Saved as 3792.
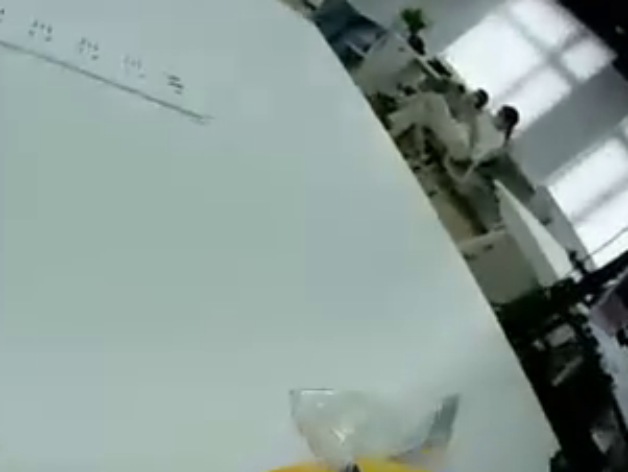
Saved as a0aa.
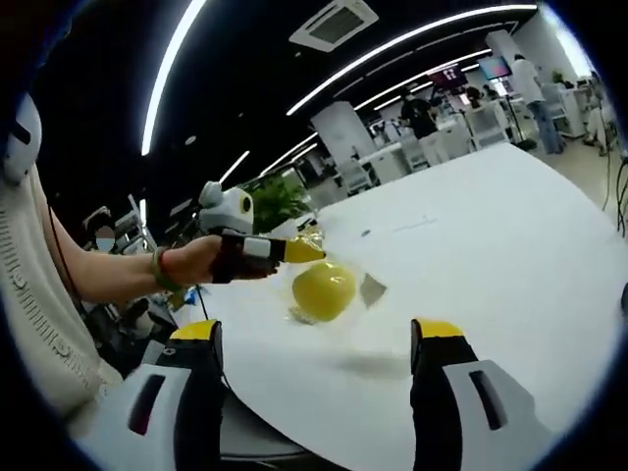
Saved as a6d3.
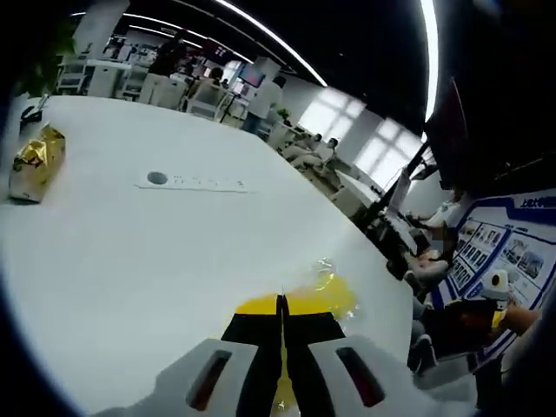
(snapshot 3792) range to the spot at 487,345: 509 mm.
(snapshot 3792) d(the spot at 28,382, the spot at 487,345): 501 mm.
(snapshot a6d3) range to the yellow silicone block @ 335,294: 259 mm.
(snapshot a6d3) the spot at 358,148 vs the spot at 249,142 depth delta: 3628 mm.
